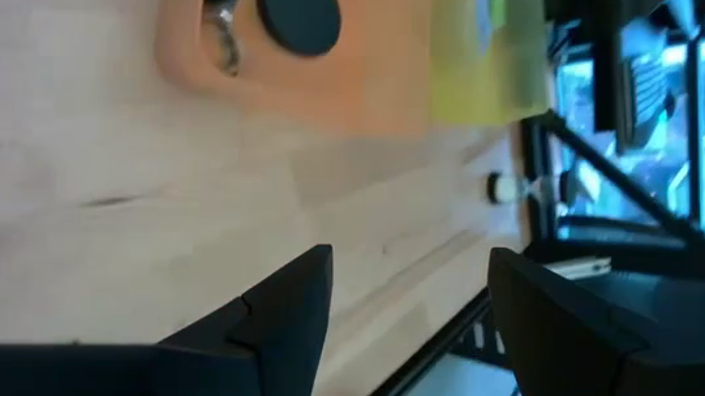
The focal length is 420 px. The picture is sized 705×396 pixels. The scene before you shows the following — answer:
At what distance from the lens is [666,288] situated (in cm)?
55.1

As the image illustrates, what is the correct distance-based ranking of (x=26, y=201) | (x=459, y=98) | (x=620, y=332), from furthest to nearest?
1. (x=459, y=98)
2. (x=26, y=201)
3. (x=620, y=332)

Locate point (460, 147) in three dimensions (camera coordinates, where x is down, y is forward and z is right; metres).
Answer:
(-0.061, 0.503, 0.131)

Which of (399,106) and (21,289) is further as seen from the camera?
(399,106)

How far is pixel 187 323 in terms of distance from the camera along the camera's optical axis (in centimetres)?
26.6

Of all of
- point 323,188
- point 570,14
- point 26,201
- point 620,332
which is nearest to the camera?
point 620,332

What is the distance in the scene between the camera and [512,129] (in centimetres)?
61.5

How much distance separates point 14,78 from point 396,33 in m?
0.307

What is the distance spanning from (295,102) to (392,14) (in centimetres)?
15.7

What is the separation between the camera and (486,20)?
0.481m

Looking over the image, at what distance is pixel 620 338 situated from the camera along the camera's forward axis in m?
0.060

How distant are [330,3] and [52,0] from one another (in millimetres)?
137

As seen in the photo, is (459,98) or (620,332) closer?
(620,332)

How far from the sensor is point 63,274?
8.61 inches

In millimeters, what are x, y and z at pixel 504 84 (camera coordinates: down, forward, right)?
(-153, 553, 204)

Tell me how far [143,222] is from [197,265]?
4.3 cm

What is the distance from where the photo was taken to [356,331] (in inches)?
14.91

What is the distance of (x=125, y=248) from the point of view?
0.785 feet

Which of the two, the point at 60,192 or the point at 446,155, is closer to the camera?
the point at 60,192

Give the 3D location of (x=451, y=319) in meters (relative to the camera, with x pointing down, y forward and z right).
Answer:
(0.146, 0.502, 0.119)

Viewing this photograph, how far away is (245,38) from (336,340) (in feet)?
0.816

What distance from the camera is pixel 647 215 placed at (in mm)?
545

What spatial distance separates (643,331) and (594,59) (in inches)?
38.39
